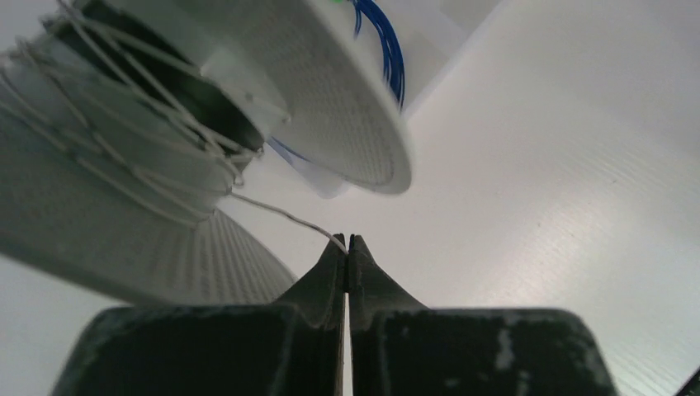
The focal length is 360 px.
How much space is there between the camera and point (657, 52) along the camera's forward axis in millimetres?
266

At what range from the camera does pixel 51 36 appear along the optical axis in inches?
3.98

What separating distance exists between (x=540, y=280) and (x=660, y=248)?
9.3 cm

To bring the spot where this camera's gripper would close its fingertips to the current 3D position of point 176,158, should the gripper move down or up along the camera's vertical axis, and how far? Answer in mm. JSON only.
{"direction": "up", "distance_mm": 31}

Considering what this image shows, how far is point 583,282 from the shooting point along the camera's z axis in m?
0.281

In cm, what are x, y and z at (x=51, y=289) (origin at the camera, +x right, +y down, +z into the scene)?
(-28.6, 8.6, 33.5)

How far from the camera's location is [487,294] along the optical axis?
290 millimetres

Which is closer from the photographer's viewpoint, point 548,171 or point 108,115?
point 108,115

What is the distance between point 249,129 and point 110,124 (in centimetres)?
4.3

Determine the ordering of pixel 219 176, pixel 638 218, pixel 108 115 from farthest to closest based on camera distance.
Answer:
pixel 638 218 > pixel 219 176 > pixel 108 115

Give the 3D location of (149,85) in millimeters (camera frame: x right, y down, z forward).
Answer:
(-61, -34, 106)

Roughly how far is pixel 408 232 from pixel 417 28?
0.539 feet

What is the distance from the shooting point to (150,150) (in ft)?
0.372

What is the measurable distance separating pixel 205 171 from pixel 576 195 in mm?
276

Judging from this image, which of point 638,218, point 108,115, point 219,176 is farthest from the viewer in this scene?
point 638,218

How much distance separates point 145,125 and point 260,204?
7.81 inches

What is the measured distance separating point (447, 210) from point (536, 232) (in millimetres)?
72

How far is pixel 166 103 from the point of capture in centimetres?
11.0

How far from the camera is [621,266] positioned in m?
0.277

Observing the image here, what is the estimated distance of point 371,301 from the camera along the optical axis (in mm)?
79

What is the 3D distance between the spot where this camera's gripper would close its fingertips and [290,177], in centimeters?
16.5

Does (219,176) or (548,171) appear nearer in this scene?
(219,176)

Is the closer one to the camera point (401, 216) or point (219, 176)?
point (219, 176)

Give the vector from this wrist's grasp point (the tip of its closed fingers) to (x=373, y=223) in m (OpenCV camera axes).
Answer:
(0.020, 0.002, 0.148)

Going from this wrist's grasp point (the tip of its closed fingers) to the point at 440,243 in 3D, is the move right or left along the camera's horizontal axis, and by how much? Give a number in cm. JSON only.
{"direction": "right", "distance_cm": 7.4}

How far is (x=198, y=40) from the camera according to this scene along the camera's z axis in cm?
10.6

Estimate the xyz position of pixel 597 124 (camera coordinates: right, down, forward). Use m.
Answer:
(0.191, -0.059, 0.274)
